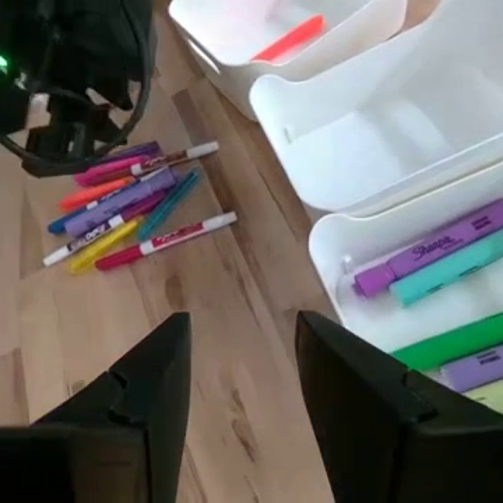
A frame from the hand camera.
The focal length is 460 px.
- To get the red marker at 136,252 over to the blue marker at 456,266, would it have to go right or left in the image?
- right
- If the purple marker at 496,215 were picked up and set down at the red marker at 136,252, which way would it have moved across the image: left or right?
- left
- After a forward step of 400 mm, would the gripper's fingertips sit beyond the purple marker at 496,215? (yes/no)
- yes
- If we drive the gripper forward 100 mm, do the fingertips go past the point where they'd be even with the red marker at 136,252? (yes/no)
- no
